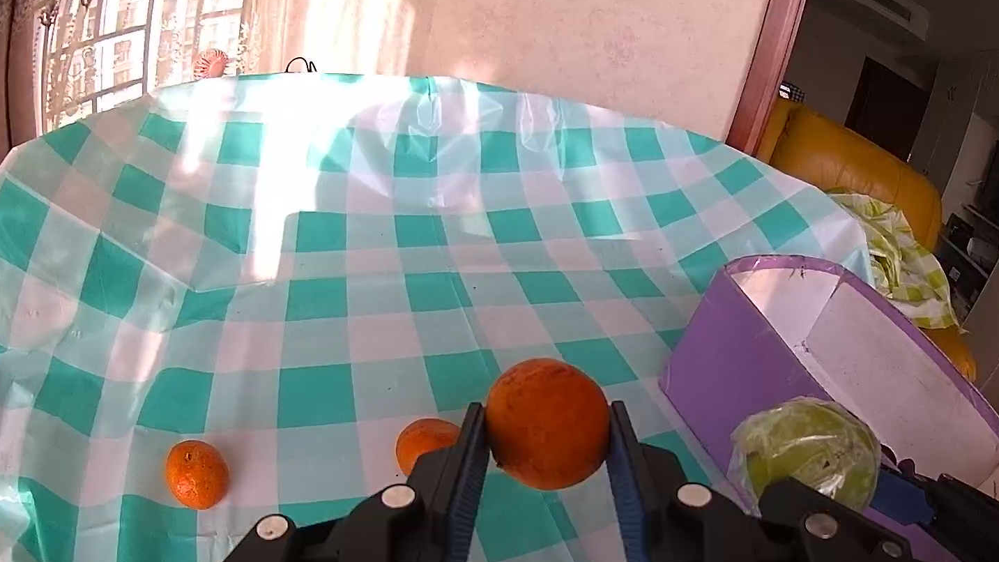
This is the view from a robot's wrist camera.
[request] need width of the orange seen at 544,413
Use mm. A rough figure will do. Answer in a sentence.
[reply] The true width of the orange seen at 544,413 is 32 mm.
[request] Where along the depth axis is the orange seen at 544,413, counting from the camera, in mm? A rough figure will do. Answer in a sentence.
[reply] The distance between the camera and the orange seen at 544,413 comes out to 106 mm.
